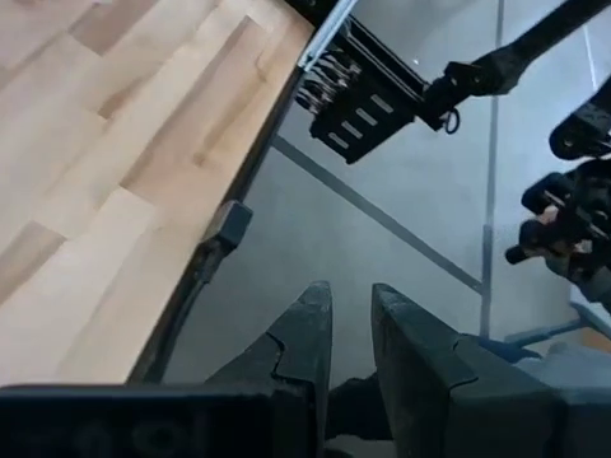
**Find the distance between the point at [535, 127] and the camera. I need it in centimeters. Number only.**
330

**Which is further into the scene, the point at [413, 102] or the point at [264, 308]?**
point at [264, 308]

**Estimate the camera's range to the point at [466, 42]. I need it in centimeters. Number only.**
312

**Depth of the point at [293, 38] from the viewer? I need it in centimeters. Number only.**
63

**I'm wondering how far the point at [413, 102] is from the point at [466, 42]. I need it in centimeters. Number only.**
289

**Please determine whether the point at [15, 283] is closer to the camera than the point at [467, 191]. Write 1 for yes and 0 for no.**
1

